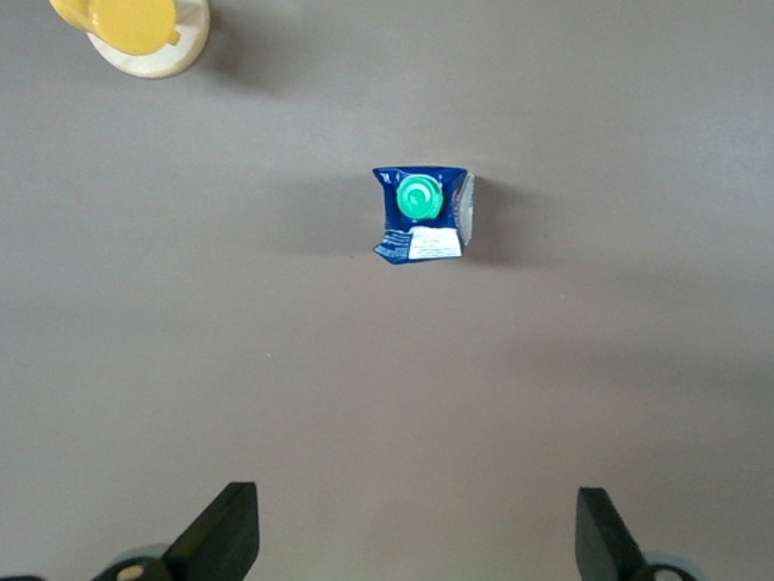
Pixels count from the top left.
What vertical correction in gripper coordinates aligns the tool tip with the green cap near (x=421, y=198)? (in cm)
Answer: 12.5 centimetres up
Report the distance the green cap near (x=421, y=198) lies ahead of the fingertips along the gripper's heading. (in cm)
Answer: 24.2 centimetres
